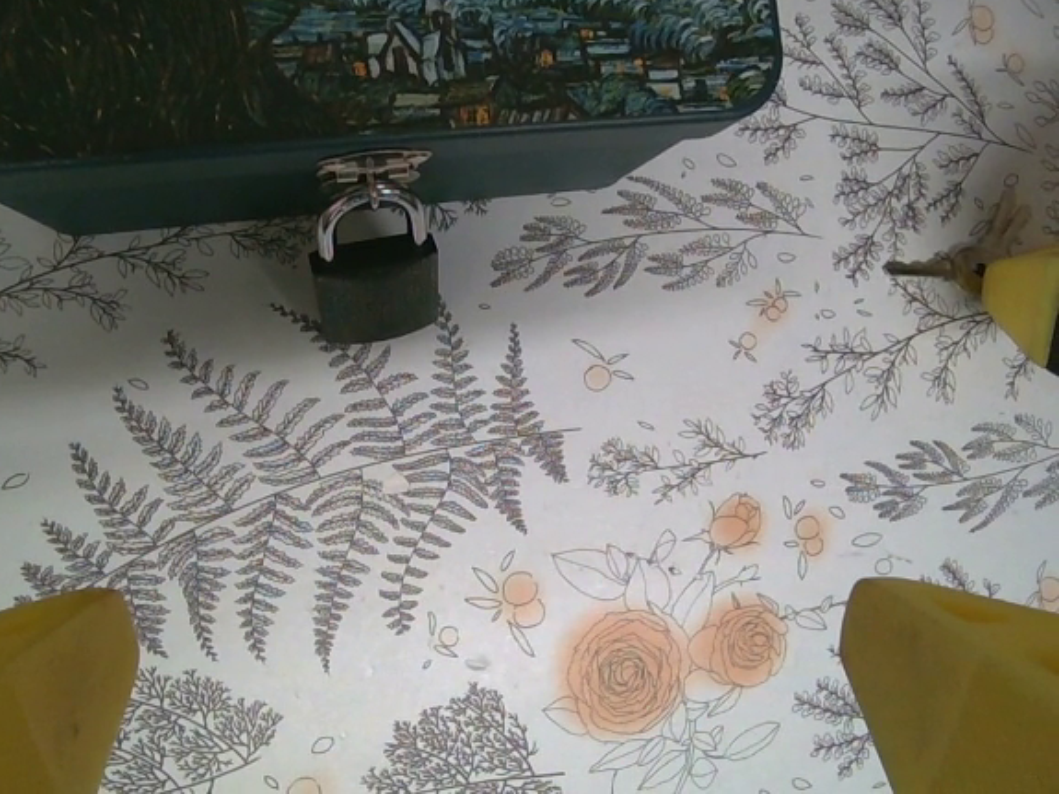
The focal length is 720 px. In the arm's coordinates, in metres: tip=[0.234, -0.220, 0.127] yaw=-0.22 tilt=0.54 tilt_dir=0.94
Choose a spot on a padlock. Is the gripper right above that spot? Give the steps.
Padlock: pixel (374, 284)
Spot straight below the gripper: (393, 491)
Offset right in the picture ≈ -0.006 m
Offset up in the picture ≈ 0.055 m
Picture right, in the arm's axes = (cos(yaw), sin(yaw)) = (cos(-0.22), sin(-0.22)) = (0.976, -0.218)
Picture up, in the arm's axes = (-sin(yaw), cos(yaw)) = (0.218, 0.976)
Move = offset right * picture right + offset up * picture up = -0.006 * (0.976, -0.218) + 0.055 * (0.218, 0.976) = (0.006, 0.055) m
Goal = tip + move = (0.234, -0.220) + (0.006, 0.055) = (0.240, -0.165) m
Length of the move = sqrt(0.006^2 + 0.055^2) = 0.055 m
Lined up (within 0.02 m)? 0.055 >= 0.02, so no
